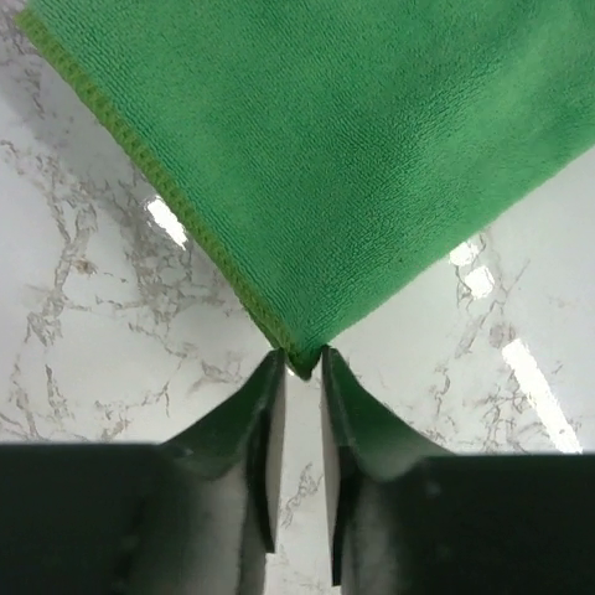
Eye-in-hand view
**Question:** Give the lateral move that would center the gripper on the green towel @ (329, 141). Measure in centimetres. A rough figure will do. Tell me briefly.
**Answer:** Close to 1 cm right.

**Question:** lateral offset of the green hem from the end effector's fingertips. Measure in centimetres. A rough figure will do. Tell me briefly.
**Answer:** Roughly 8 cm left.

**Question:** how far in front of the tool tip is the green hem, along the approach
Measure in centimetres. A rough figure will do. Tell me briefly.
**Answer:** Around 7 cm to go.

